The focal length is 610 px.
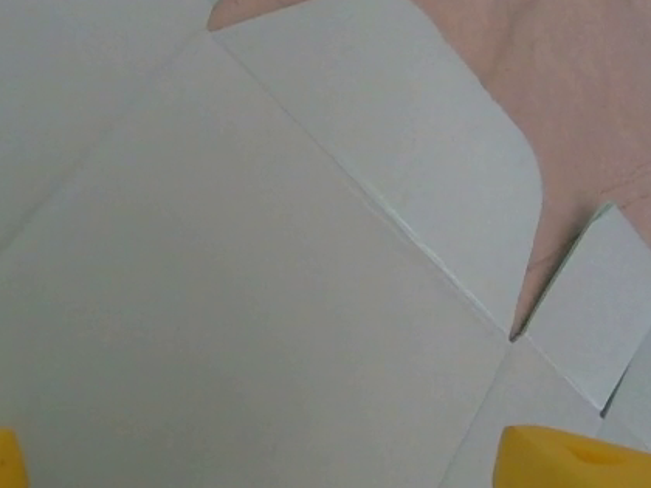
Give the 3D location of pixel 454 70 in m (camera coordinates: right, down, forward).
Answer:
(0.031, -0.042, 0.149)

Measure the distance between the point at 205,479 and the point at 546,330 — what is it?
0.095 meters

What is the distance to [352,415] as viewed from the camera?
128mm

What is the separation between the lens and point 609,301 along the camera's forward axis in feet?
0.579

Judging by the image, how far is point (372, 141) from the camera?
0.443 ft

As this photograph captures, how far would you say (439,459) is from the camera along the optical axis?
14.1 cm

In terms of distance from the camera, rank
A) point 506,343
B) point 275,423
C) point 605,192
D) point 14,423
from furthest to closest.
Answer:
point 605,192
point 506,343
point 275,423
point 14,423

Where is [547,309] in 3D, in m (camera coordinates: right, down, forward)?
(0.056, 0.016, 0.163)

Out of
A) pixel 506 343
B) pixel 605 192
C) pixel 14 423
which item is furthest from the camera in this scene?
pixel 605 192

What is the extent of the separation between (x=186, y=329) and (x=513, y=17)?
0.383 ft

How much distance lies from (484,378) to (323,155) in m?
0.066

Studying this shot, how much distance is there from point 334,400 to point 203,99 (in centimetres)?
6.6

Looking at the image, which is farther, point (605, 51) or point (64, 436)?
point (605, 51)

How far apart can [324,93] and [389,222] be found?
31 mm

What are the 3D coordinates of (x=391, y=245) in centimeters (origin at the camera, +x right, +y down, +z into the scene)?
(1.4, 0.0, 13.6)

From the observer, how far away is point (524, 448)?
0.089 m

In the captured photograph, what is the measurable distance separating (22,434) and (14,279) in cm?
2.5

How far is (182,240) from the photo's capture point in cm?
11.0

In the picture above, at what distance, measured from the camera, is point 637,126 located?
0.189m

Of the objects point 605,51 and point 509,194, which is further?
point 605,51

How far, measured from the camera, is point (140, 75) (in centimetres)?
10.7

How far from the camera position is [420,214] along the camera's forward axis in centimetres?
14.1

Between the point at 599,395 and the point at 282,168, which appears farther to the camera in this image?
the point at 599,395
